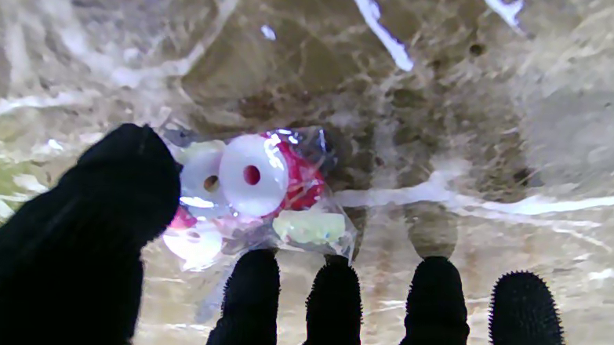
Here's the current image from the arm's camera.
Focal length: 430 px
Q: In terms of distance to the camera, which is greater: the spot at pixel (464,251) or the spot at pixel (563,9)?
Options: the spot at pixel (464,251) | the spot at pixel (563,9)
A: the spot at pixel (464,251)
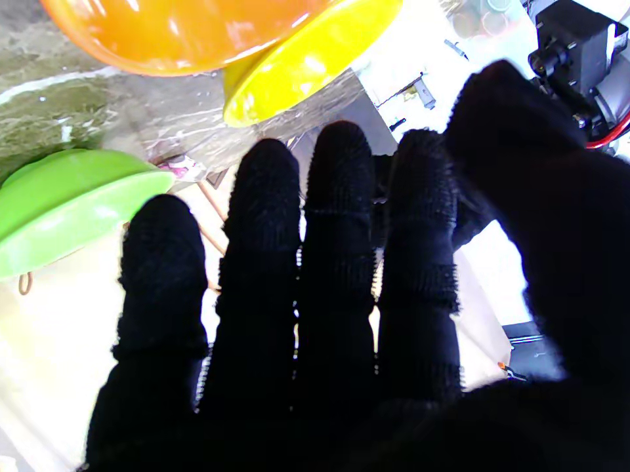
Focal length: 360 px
Q: In terms of distance to the camera, which is greater: the spot at pixel (262,94) or the spot at pixel (252,141)?
Options: the spot at pixel (252,141) | the spot at pixel (262,94)
A: the spot at pixel (252,141)
